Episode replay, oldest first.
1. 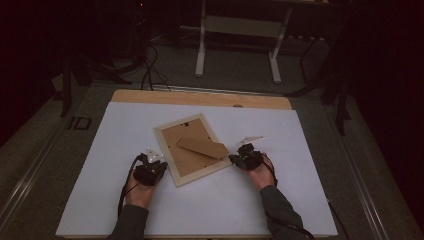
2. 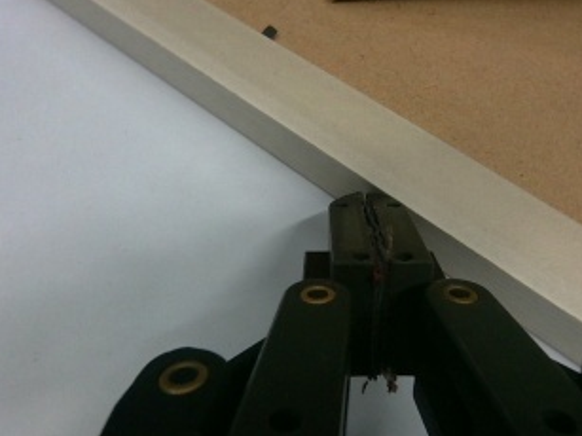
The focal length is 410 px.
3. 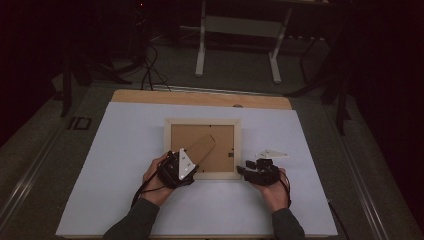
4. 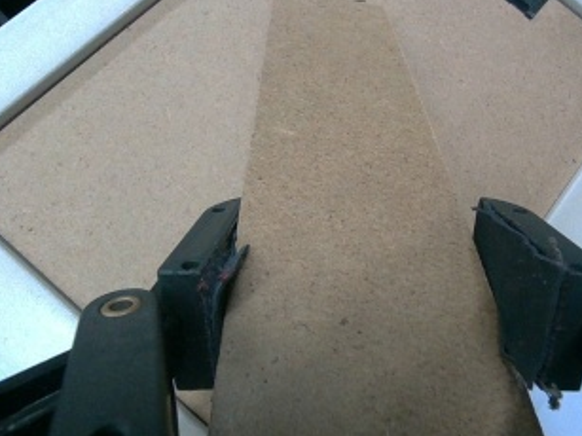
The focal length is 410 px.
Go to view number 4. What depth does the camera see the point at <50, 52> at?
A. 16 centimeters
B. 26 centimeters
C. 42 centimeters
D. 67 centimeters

A

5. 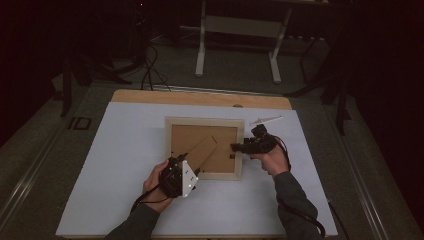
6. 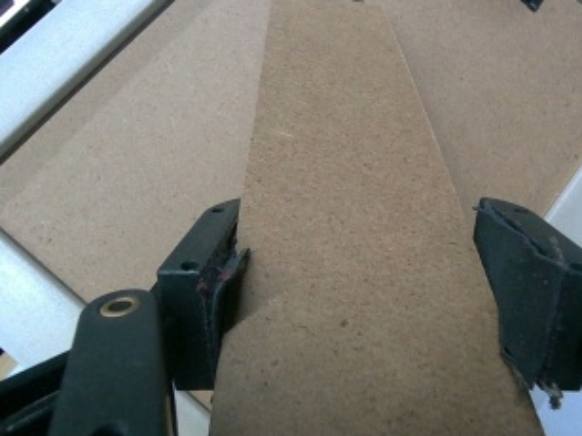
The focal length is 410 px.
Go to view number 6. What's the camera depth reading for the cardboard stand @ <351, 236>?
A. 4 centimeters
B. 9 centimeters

B

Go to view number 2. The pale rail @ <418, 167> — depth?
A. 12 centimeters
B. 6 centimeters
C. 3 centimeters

A

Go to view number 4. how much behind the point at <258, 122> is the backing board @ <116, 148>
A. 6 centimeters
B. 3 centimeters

B

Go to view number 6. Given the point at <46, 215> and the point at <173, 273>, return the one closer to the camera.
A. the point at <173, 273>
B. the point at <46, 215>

A

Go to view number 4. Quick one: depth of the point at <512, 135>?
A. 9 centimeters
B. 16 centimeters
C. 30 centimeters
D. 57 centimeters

B

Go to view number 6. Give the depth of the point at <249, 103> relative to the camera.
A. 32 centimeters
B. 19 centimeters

B

